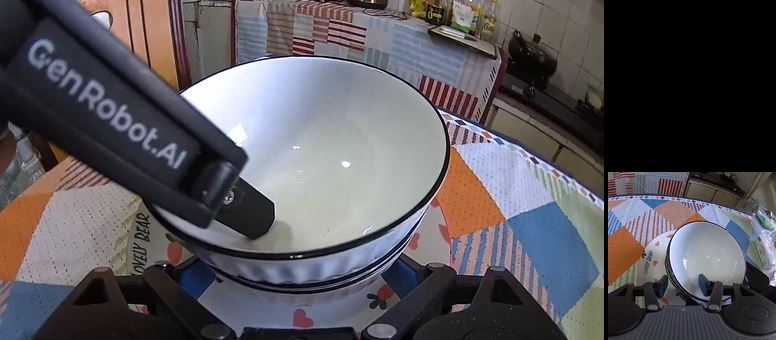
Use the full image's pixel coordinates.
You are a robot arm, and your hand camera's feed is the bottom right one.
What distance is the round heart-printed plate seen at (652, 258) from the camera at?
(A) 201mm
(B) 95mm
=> (A) 201mm
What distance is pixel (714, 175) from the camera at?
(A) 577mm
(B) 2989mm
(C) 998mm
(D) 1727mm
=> (C) 998mm
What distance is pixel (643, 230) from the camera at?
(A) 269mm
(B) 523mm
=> (A) 269mm
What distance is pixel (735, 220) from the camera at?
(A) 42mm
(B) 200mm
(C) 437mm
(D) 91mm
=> (C) 437mm
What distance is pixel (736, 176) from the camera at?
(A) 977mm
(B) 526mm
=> (A) 977mm
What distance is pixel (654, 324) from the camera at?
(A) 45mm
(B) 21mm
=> (A) 45mm
